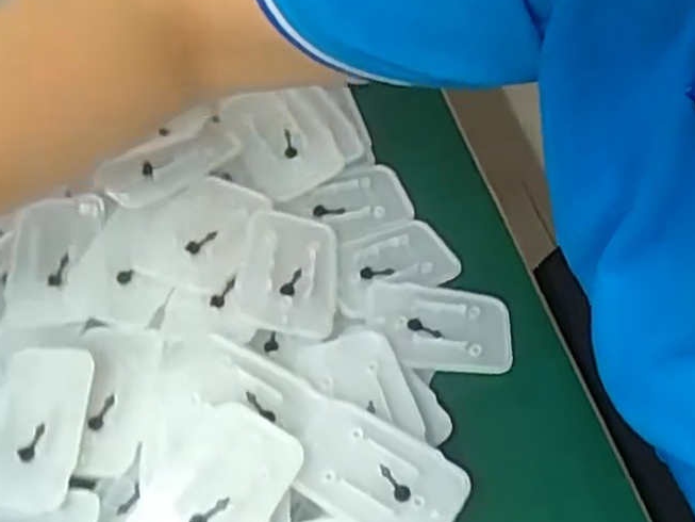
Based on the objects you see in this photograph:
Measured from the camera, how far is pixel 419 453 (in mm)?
333

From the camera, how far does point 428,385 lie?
0.37 meters

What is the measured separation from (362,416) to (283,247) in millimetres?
91

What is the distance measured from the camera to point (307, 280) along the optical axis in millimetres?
381

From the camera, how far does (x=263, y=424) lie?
1.101ft

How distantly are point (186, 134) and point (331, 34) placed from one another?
0.14 m

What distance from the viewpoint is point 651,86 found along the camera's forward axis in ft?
0.74

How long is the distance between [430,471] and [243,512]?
7.5 centimetres

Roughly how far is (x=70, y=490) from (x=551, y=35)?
10.18 inches

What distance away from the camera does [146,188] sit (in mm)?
417

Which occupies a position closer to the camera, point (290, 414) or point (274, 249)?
point (290, 414)

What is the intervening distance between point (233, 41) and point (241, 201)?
0.09 metres

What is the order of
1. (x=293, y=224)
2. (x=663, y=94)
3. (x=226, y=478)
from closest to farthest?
(x=663, y=94) → (x=226, y=478) → (x=293, y=224)

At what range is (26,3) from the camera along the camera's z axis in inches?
12.52

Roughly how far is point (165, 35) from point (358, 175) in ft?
0.46

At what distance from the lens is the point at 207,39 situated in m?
0.33

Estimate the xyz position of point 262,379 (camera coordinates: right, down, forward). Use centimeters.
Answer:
(-3.5, 5.0, 34.9)

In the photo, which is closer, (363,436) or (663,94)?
(663,94)

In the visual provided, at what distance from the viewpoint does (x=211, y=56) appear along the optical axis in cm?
34.0

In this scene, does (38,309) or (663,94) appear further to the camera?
(38,309)

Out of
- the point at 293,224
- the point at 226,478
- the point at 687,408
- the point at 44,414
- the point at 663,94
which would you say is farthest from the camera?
the point at 293,224

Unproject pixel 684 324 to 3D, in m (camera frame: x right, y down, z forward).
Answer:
(0.107, 0.020, 0.253)

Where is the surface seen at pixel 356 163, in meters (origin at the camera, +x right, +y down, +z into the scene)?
(0.006, -0.050, 0.441)
